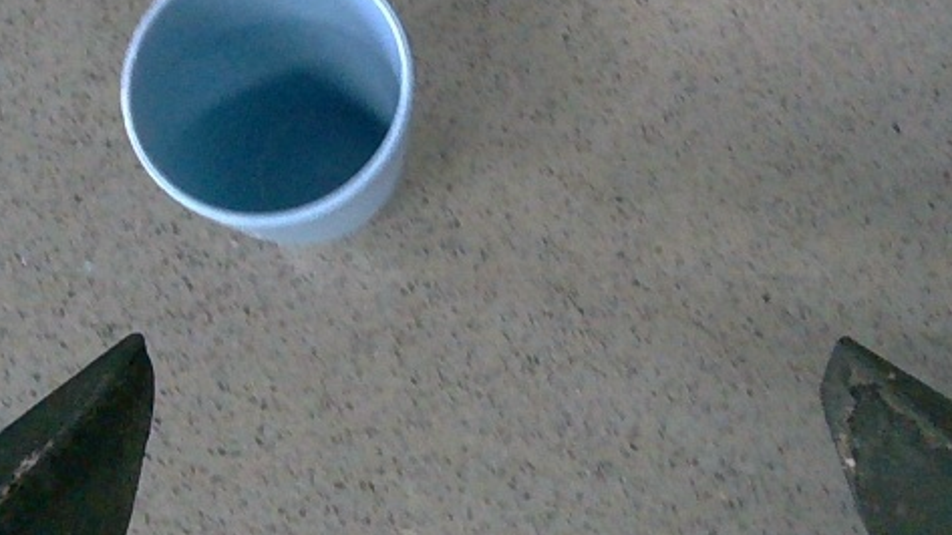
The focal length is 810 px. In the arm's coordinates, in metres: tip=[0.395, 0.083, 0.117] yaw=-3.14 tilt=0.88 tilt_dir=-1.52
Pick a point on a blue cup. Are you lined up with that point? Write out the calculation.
Blue cup: pixel (268, 95)
Spot straight below the gripper: (448, 448)
Offset right in the picture: about -0.067 m
Offset up in the picture: about 0.122 m
Picture right, in the arm's axes = (cos(yaw), sin(yaw)) = (cos(-3.14), sin(-3.14)) = (-1.000, -0.002)
Picture up, in the arm's axes = (-sin(yaw), cos(yaw)) = (0.002, -1.000)
Move = offset right * picture right + offset up * picture up = -0.067 * (-1.000, -0.002) + 0.122 * (0.002, -1.000) = (0.067, -0.122) m
Target = tip + move = (0.395, 0.083) + (0.067, -0.122) = (0.462, -0.039) m
Distance to move = sqrt(0.067^2 + (-0.122)^2) = 0.139 m
Lined up (within 0.02 m)? 0.139 >= 0.02, so no
